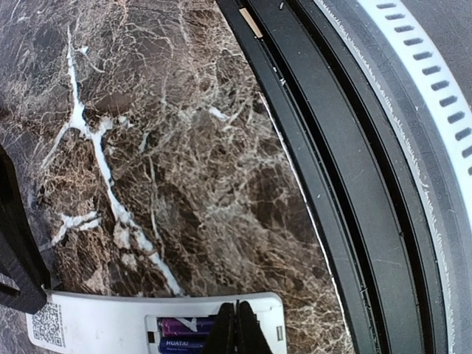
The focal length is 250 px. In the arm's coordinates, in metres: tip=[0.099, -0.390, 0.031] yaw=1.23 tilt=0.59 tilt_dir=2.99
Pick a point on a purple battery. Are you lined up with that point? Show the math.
Purple battery: at (172, 327)
Where the gripper would land: (235, 312)
Offset right in the image ≈ -0.028 m
Offset up in the image ≈ -0.011 m
Image right, in the arm's axes = (cos(yaw), sin(yaw)) = (cos(1.23), sin(1.23)) = (0.334, 0.942)
Image up, in the arm's axes = (-sin(yaw), cos(yaw)) = (-0.942, 0.334)
Move = offset right × image right + offset up × image up = -0.028 × (0.334, 0.942) + (-0.011) × (-0.942, 0.334) = (0.001, -0.030) m
New position = tip + move = (0.099, -0.390) + (0.001, -0.030) = (0.100, -0.420) m
Length of the move = √(0.001² + (-0.030)²) = 0.030 m
Lined up (within 0.02 m)? 0.030 ≥ 0.02, so no
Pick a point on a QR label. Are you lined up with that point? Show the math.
QR label: at (48, 330)
Where the gripper would land: (235, 312)
Offset right in the image ≈ -0.107 m
Offset up in the image ≈ -0.030 m
Image right, in the arm's axes = (cos(yaw), sin(yaw)) = (cos(1.23), sin(1.23)) = (0.334, 0.942)
Image up, in the arm's axes = (-sin(yaw), cos(yaw)) = (-0.942, 0.334)
Move = offset right × image right + offset up × image up = -0.107 × (0.334, 0.942) + (-0.030) × (-0.942, 0.334) = (-0.007, -0.111) m
New position = tip + move = (0.099, -0.390) + (-0.007, -0.111) = (0.092, -0.501) m
Length of the move = √((-0.007)² + (-0.111)²) = 0.111 m
Lined up (within 0.02 m)? 0.111 ≥ 0.02, so no
